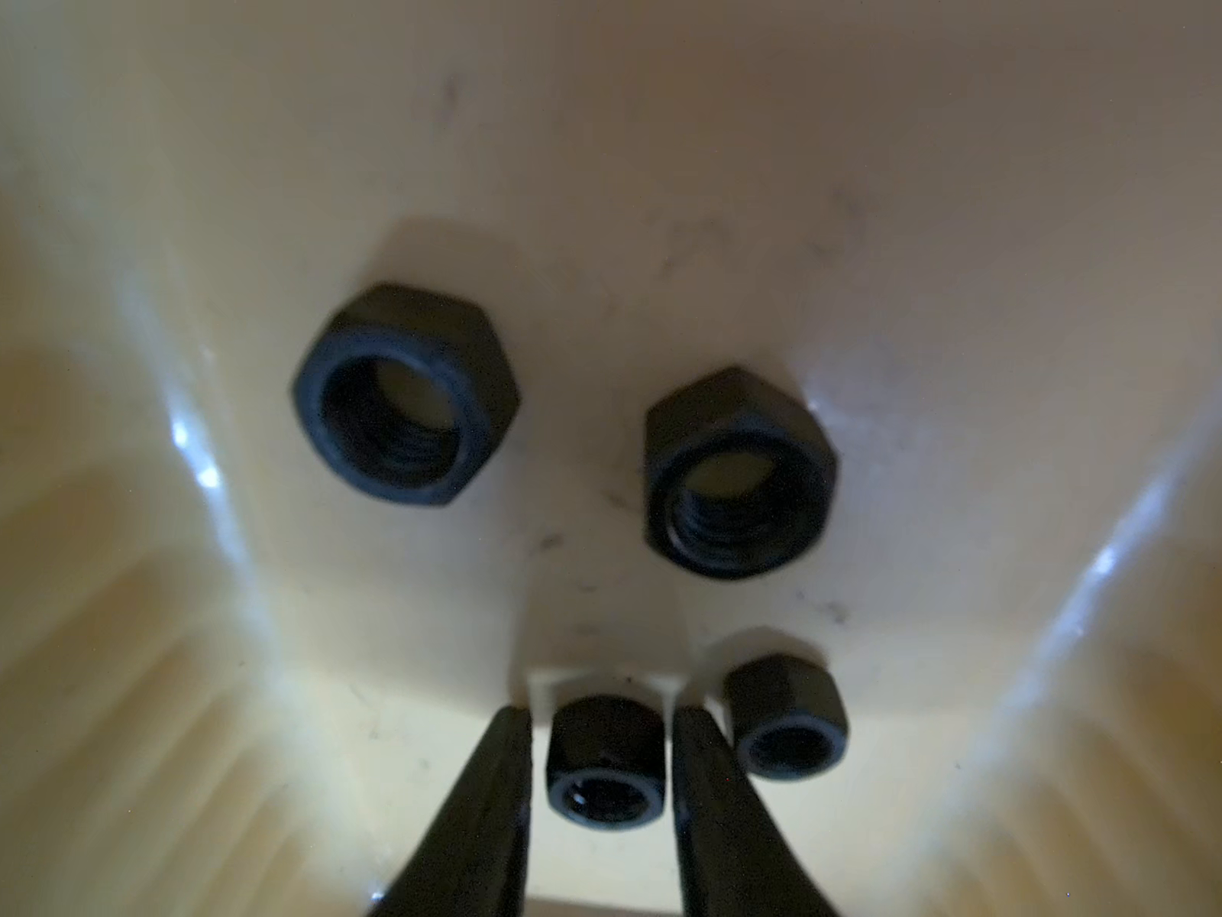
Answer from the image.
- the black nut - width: 2.0 cm
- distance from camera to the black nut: 8.2 cm
